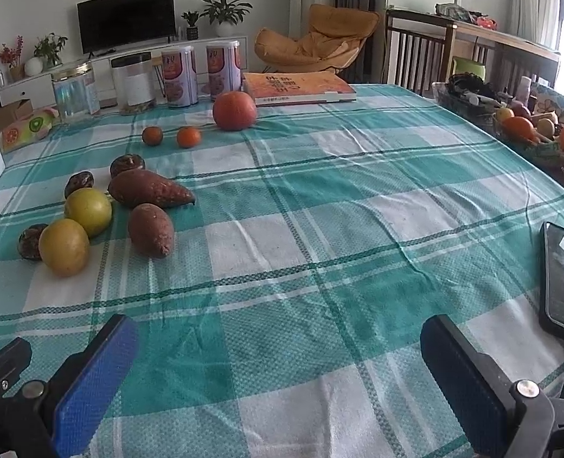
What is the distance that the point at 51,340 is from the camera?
0.20m

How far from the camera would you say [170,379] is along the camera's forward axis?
0.19 m

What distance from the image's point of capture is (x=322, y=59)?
174.0 cm

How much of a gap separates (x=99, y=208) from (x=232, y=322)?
0.17 metres

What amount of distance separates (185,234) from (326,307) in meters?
0.15

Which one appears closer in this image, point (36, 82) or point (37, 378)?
point (37, 378)

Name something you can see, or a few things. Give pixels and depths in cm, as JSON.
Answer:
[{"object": "yellow fruit", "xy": [64, 246], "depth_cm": 23.5}]

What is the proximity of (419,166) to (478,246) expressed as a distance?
16.1 centimetres

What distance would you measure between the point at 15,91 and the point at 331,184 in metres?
3.21

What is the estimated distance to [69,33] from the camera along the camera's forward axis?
6.983ft

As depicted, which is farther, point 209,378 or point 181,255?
point 181,255

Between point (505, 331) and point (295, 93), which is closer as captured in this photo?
point (505, 331)

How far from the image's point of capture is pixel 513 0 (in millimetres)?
2066

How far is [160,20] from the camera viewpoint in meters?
2.33

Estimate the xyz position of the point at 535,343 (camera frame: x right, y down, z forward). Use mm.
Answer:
(198, 91, 194)

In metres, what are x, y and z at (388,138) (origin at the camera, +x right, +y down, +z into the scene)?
(0.162, -0.137, 0.477)

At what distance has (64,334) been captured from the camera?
0.20 metres

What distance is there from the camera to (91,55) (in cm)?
230.8
